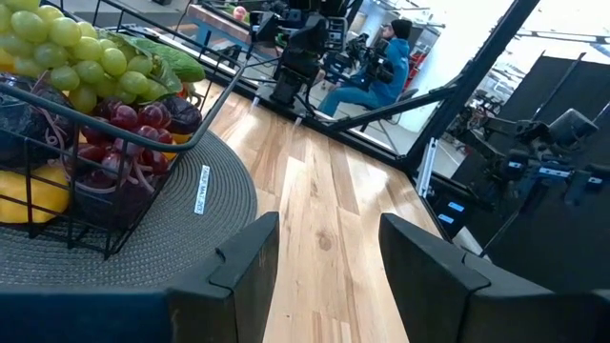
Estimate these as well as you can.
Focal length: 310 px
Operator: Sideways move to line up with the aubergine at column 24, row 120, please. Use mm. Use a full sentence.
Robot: Seen from the wrist camera, the aubergine at column 24, row 120 is offset from the fingertips by 182 millimeters to the left.
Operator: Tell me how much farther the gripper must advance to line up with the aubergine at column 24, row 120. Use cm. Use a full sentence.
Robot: Depth-wise, along the approach, the aubergine at column 24, row 120 lies in front of the fingers by 8.8 centimeters.
